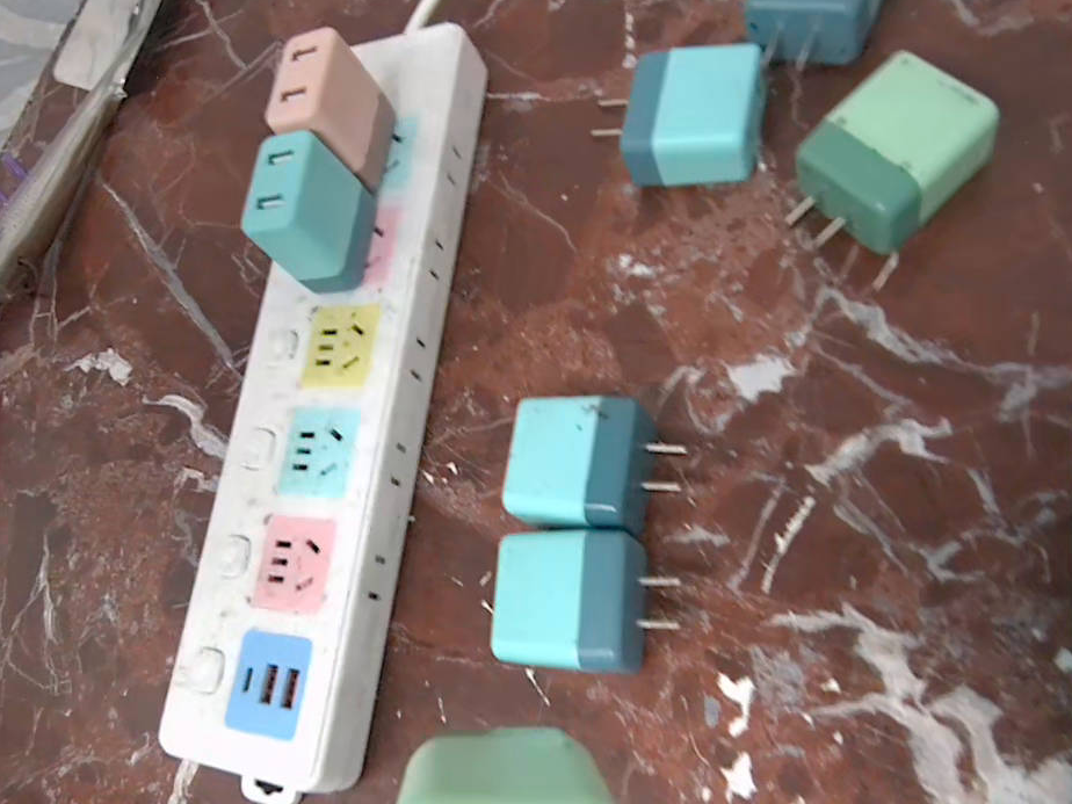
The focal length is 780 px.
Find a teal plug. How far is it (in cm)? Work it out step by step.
Position in the image: (308, 211)
Endpoints: (270, 256), (351, 171)
Span in pixels = √((351 − 270)² + (256 − 171)²) = 117 px
True span ≈ 4.6 cm
Distance = focal length × true span / span in pixels = 780 × 4.6 / 117 = 30.7 cm
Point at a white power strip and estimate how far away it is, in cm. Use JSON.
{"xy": [276, 665], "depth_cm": 29.2}
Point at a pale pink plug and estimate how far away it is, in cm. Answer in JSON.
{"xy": [331, 100], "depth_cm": 30.5}
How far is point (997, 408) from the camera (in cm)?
23.9
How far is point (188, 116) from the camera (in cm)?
46.1
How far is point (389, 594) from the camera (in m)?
0.308
